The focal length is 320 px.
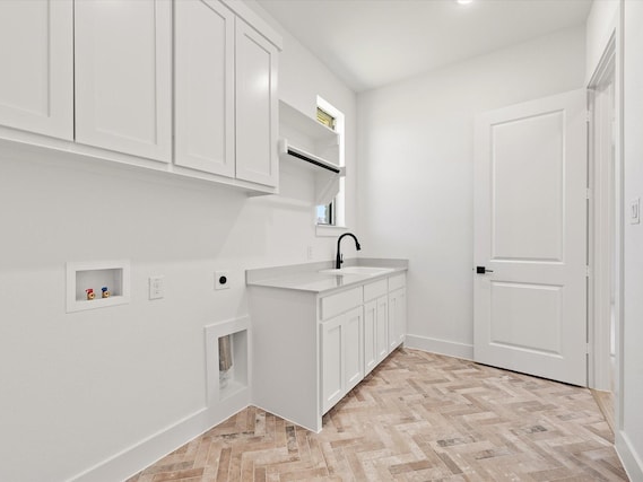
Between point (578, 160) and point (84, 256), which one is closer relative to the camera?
point (84, 256)

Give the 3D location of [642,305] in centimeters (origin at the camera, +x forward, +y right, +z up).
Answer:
(145, 145, -29)

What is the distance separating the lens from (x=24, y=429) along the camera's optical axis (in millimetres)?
1239

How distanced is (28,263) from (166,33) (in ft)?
3.77

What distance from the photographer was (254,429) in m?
1.94

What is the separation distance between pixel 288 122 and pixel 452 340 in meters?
2.59

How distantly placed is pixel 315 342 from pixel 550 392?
1.92m

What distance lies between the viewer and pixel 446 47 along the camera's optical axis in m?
2.95

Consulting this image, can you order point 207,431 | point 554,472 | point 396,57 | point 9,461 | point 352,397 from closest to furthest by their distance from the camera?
1. point 9,461
2. point 554,472
3. point 207,431
4. point 352,397
5. point 396,57

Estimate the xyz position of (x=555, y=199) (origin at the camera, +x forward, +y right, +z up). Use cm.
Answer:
(263, 191, 34)

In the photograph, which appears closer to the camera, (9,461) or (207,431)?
(9,461)

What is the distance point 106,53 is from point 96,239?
2.56 ft

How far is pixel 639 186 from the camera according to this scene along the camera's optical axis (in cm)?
148

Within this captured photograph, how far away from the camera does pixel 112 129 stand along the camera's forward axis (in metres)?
1.25

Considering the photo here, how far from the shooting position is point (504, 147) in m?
2.85

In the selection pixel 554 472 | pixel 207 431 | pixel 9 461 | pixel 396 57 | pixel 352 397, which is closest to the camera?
pixel 9 461

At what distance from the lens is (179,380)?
5.89ft

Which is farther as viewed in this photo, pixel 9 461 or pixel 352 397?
pixel 352 397

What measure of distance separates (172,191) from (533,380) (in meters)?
3.05

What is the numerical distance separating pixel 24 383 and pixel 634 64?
302cm

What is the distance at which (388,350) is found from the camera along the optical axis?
294cm

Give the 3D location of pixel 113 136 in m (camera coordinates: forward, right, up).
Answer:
(1.25, -0.82, 0.42)

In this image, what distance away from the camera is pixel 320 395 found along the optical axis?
1.93m
